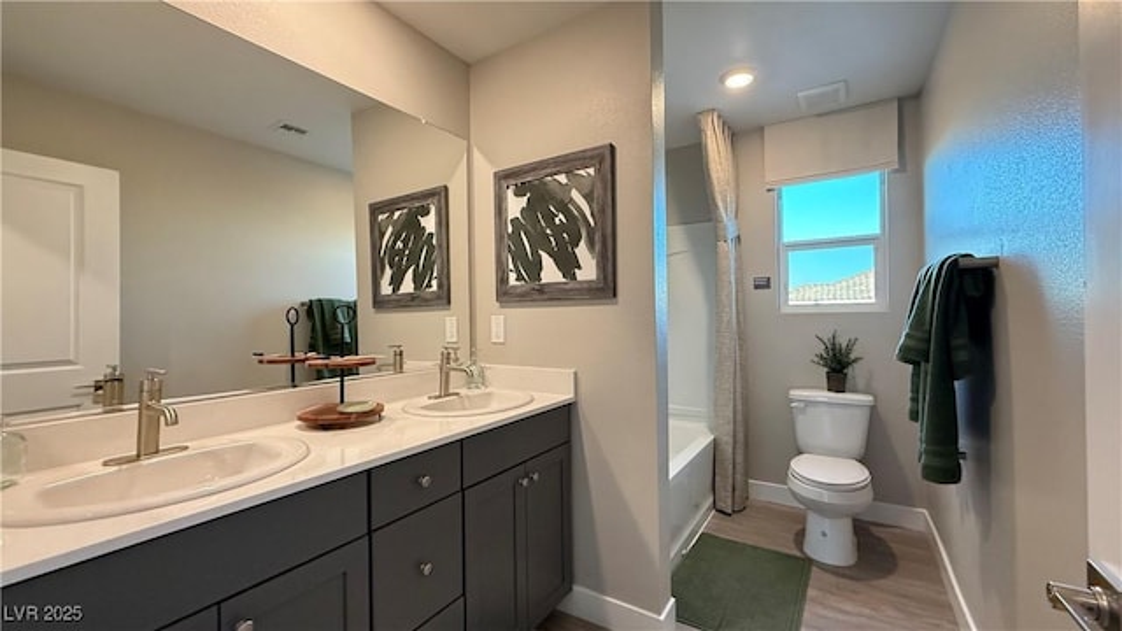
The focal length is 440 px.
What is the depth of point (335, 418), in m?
1.379
